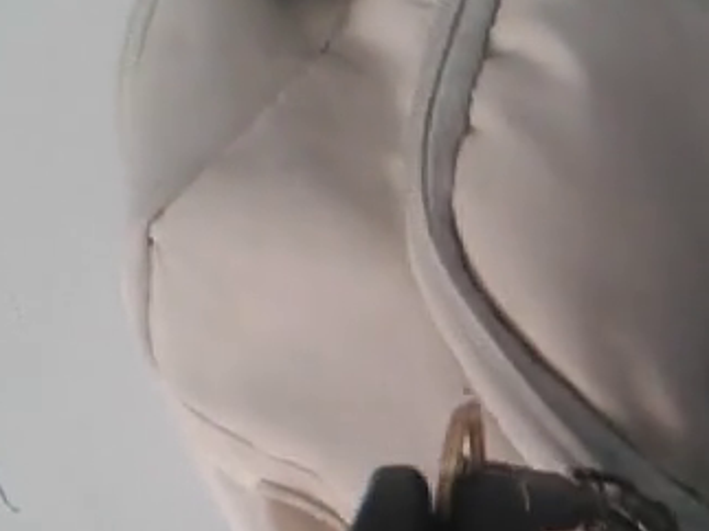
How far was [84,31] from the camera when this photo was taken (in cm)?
51.0

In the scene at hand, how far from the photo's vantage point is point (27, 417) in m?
0.440

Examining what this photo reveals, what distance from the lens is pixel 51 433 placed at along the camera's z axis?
1.423 feet

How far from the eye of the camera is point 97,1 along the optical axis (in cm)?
51.5

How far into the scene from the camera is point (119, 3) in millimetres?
510

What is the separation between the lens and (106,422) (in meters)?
0.429

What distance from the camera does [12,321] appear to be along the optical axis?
0.459 m

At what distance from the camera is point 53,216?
47.4 cm
